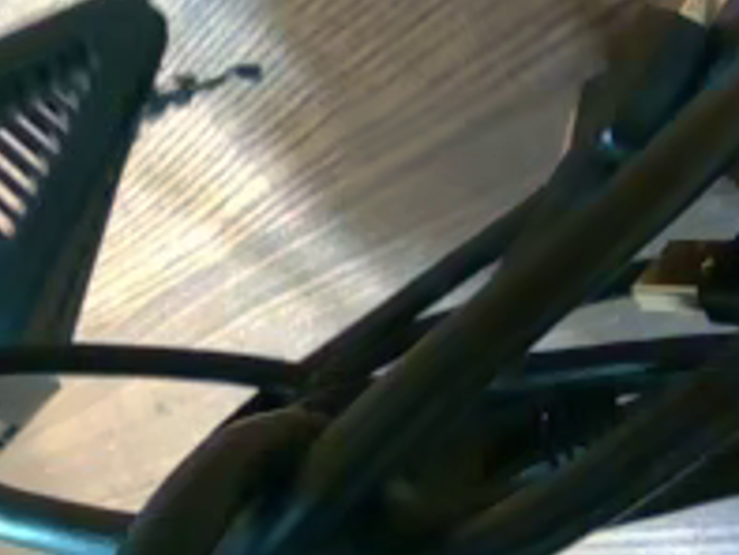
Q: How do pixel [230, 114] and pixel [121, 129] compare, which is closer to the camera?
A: pixel [121, 129]
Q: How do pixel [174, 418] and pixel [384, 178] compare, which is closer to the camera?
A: pixel [384, 178]
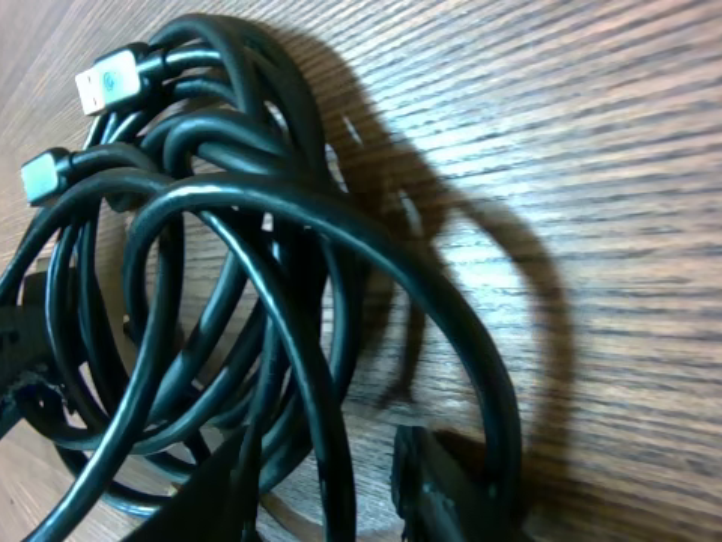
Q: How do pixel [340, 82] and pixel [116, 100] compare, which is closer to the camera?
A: pixel [340, 82]
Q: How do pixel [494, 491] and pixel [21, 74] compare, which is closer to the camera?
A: pixel [494, 491]
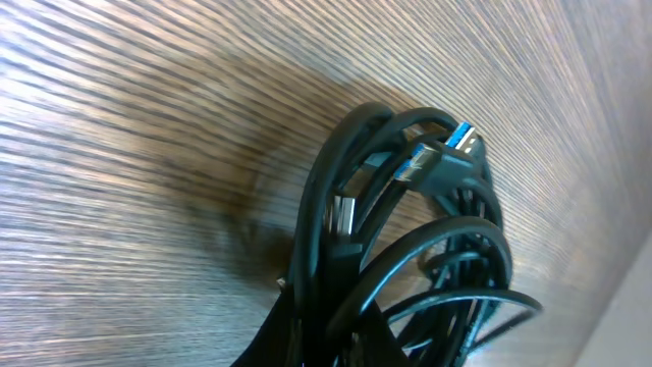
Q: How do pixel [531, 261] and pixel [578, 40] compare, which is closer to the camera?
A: pixel [578, 40]
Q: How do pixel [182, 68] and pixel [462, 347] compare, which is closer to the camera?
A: pixel [182, 68]
